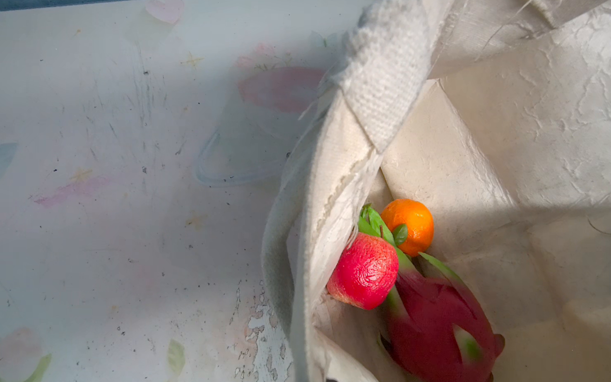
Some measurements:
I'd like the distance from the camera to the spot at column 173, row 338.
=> 27.2cm.
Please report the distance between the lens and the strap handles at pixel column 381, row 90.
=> 8.4cm.
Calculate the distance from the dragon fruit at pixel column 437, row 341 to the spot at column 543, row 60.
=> 18.9cm.
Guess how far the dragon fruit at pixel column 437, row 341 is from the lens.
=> 18.4cm.
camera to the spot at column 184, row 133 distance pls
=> 36.6cm.
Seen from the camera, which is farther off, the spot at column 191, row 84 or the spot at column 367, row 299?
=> The spot at column 191, row 84.
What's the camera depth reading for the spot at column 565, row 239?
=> 21.5cm.
